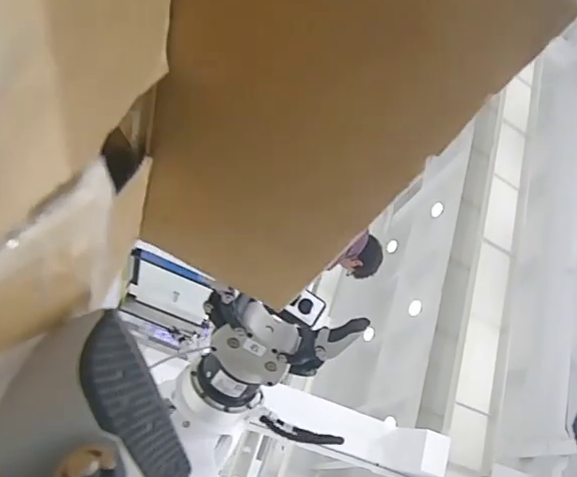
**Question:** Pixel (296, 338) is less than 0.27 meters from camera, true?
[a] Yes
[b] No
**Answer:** b

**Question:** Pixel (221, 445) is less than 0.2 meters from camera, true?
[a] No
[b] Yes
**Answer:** a

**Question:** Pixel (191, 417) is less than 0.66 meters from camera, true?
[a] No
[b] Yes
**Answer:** b

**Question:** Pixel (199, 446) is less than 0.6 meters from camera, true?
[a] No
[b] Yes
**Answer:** b

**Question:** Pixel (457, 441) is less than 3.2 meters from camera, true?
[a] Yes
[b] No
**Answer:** b

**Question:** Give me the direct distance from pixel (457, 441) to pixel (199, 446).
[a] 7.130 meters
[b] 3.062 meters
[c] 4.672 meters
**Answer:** a

